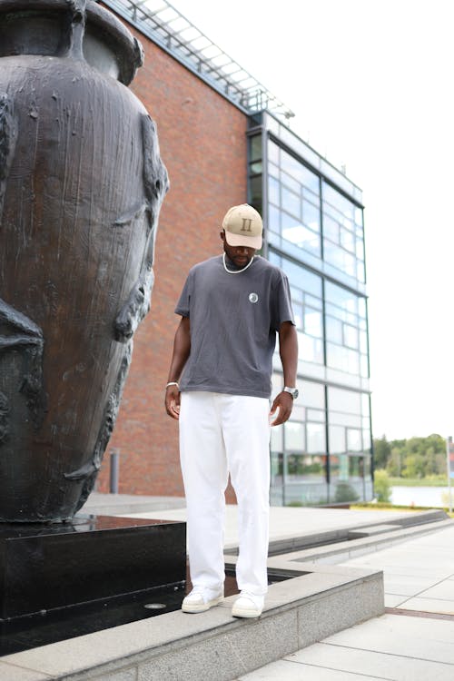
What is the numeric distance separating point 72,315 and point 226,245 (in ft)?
3.03

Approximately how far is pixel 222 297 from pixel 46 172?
1148mm

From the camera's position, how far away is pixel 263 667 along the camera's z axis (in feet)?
9.48

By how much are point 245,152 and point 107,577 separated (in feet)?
57.8

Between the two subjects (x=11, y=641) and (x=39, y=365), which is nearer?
(x=11, y=641)

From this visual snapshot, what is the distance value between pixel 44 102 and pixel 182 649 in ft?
8.57

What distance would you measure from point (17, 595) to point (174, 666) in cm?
81

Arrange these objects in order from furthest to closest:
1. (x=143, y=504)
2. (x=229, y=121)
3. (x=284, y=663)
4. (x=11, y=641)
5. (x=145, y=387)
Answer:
(x=229, y=121) → (x=145, y=387) → (x=143, y=504) → (x=284, y=663) → (x=11, y=641)

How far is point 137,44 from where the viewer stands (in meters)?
4.13

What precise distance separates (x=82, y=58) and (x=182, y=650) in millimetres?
2993

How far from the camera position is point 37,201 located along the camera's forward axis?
10.8ft

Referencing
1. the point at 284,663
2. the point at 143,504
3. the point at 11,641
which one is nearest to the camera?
the point at 11,641

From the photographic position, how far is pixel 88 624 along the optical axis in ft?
9.09

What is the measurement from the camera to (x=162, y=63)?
16766 mm

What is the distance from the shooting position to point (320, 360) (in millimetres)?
20656

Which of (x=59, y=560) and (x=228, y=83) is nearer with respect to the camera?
(x=59, y=560)

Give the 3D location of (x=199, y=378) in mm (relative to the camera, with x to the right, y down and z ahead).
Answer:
(-116, 157, 2836)

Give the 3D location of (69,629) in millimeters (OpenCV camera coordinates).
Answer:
(-622, 1141, 2680)

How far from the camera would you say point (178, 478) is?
50.7 ft

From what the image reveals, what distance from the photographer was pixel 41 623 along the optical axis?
2760 millimetres

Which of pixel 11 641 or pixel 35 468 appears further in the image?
pixel 35 468

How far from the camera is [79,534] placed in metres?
3.13

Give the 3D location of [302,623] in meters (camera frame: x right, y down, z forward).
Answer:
(0.36, 1.34, 3.21)
